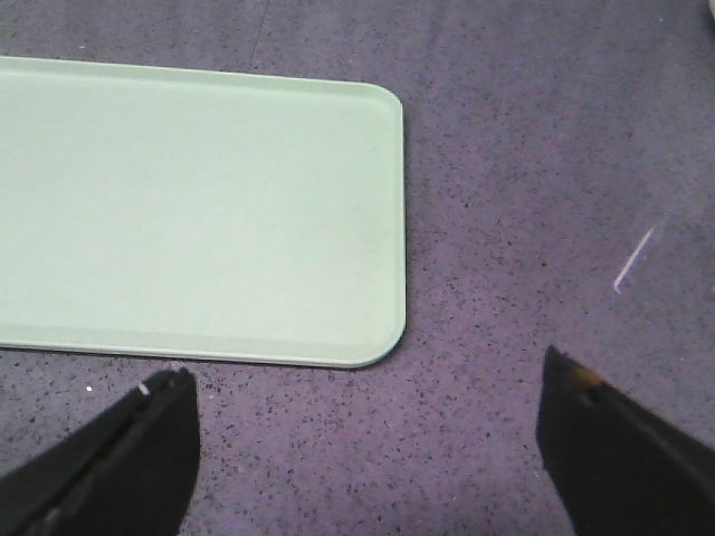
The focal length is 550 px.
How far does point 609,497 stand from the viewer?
0.09 metres

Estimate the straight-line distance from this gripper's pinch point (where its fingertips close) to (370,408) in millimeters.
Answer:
198

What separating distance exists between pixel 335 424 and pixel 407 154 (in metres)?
0.22

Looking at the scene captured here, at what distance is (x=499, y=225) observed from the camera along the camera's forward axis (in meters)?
0.39

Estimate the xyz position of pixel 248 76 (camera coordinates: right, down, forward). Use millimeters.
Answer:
(-88, -149, 462)

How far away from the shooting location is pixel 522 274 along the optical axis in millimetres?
367

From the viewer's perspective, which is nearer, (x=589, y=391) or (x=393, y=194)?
(x=589, y=391)

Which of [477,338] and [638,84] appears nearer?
[477,338]

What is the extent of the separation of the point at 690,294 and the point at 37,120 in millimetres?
482

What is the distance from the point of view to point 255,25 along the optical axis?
525 millimetres

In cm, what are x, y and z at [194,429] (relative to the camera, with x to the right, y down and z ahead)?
(-3.3, 3.6, 11.4)

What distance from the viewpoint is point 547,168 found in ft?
1.41

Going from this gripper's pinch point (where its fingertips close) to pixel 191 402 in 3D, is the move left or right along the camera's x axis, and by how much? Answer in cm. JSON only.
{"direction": "left", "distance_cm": 3.6}

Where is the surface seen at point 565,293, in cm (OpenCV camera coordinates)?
(13.8, 2.5, 36.1)

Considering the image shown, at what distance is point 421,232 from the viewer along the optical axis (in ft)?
1.26

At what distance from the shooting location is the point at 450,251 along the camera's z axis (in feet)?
1.23

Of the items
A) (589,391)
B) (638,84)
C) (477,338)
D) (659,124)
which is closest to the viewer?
(589,391)

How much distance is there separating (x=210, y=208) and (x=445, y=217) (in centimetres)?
16.5

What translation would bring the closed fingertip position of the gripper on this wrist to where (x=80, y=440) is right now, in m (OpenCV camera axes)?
(-0.045, -0.004, -0.032)

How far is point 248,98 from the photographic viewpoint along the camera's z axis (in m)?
0.45

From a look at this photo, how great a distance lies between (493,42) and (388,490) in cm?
42.6

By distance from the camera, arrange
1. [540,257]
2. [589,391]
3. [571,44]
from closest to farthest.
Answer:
[589,391] → [540,257] → [571,44]

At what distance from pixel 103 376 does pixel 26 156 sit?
0.19 meters

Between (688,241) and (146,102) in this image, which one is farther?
(146,102)

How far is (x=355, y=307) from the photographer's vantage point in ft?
1.12

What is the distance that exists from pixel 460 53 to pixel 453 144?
0.13 m

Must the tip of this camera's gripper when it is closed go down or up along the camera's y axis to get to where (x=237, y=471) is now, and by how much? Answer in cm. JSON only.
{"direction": "down", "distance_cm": 7.9}
